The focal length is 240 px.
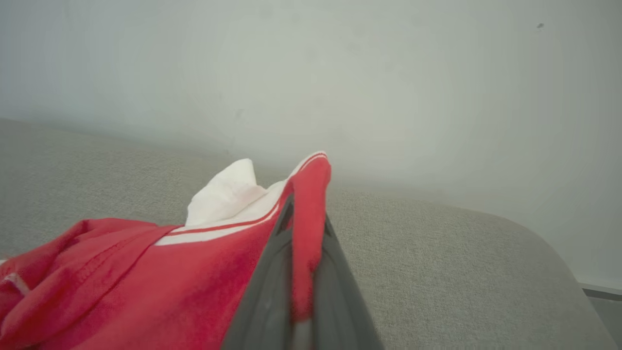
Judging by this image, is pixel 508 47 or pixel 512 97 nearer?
pixel 508 47

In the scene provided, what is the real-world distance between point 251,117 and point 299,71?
11.9cm

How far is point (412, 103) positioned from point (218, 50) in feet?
1.010

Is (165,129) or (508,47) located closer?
(508,47)

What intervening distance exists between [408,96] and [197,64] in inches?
13.26

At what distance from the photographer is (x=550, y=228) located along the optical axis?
18.59 inches

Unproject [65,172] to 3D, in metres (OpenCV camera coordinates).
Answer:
(-0.323, -0.029, 0.296)

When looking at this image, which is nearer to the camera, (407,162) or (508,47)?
(508,47)

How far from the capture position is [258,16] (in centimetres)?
32.0

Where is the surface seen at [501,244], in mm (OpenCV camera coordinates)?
(228, 61, 282)

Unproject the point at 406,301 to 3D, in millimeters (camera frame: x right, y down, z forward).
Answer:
(83, 95, 210)

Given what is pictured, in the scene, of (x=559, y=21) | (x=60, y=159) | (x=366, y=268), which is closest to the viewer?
(x=366, y=268)

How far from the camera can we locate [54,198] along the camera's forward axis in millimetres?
259

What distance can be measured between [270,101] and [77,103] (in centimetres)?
41.3

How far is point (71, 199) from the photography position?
26.2 cm

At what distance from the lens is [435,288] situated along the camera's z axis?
222 millimetres

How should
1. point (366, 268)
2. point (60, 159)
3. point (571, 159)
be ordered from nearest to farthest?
point (366, 268) < point (60, 159) < point (571, 159)

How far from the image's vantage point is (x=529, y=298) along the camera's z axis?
0.746 ft

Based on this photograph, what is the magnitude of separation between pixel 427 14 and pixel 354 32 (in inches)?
3.60

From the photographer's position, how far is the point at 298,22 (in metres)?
0.318

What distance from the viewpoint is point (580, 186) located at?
39.9 centimetres

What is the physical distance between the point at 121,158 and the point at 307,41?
1.024 feet

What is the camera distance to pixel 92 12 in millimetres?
344
